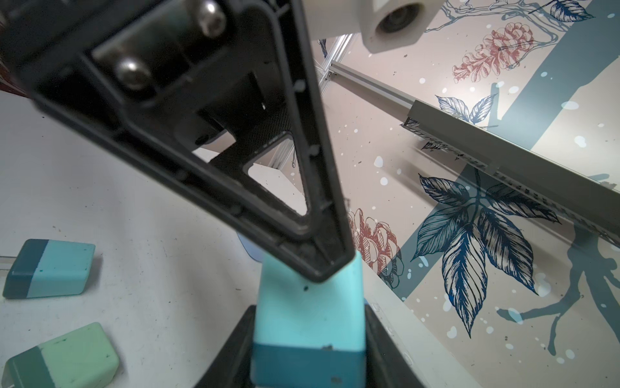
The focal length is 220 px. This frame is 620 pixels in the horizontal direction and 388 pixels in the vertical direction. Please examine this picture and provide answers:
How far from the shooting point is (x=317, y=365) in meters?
0.07

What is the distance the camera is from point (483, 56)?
0.56 meters

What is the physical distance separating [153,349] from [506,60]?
2.738 ft

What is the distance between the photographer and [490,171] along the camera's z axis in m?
0.40

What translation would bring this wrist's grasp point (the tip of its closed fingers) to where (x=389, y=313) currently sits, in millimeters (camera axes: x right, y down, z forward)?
(177, 202, 381)

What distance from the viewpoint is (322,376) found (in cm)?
7.3

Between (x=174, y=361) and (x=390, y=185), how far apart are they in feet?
2.02

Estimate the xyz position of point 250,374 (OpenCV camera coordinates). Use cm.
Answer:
(-2.2, 6.3, 8.0)

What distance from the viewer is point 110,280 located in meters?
0.22

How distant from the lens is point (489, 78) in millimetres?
552

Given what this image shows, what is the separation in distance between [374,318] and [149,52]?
0.10 meters

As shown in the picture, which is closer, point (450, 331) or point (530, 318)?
point (530, 318)

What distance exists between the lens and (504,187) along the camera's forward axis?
511mm

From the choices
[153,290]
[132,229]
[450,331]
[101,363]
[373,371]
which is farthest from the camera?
[450,331]

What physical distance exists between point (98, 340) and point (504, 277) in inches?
27.04

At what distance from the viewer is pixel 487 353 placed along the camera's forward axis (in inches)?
19.19

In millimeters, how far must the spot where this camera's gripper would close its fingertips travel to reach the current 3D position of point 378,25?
134

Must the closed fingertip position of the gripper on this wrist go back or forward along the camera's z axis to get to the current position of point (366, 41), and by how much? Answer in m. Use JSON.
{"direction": "forward", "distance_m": 0.022}

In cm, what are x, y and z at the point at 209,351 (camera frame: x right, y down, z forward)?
(-10.1, 15.3, 22.1)

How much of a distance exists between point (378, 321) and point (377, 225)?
616 millimetres

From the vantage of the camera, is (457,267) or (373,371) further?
(457,267)

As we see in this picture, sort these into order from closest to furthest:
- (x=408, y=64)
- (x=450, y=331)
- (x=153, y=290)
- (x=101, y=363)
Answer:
(x=101, y=363) → (x=153, y=290) → (x=450, y=331) → (x=408, y=64)

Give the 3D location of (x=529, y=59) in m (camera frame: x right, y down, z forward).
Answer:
(0.520, -0.289, 0.511)

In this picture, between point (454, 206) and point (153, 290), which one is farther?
point (454, 206)

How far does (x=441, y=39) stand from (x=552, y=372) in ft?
2.54

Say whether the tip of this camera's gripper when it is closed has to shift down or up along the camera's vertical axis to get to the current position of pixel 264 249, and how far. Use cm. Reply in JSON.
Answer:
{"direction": "up", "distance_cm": 3.5}

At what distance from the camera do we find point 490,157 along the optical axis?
39.8 cm
